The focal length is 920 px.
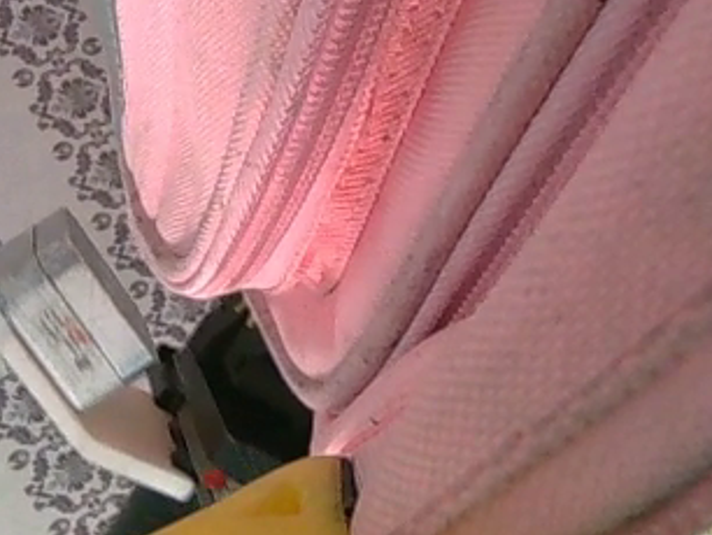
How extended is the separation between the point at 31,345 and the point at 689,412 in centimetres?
19.9

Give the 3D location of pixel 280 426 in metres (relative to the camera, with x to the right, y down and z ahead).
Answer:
(-0.020, 0.042, 0.250)

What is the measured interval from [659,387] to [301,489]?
37mm

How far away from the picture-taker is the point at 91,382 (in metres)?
0.239

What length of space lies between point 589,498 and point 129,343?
19.1 centimetres

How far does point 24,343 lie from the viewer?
230 mm

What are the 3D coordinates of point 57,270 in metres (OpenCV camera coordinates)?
(-0.074, 0.001, 0.229)

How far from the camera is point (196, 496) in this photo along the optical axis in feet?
0.851

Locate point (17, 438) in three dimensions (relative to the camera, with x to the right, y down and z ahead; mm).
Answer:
(-241, 121, 670)

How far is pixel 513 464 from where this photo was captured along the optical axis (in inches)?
2.59

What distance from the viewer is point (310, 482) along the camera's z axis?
8.7cm

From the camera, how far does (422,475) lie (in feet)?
0.239

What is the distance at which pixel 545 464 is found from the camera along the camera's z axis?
0.065 meters

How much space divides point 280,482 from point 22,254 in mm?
165

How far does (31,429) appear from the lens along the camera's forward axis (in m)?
0.674

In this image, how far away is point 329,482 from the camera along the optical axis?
87 mm
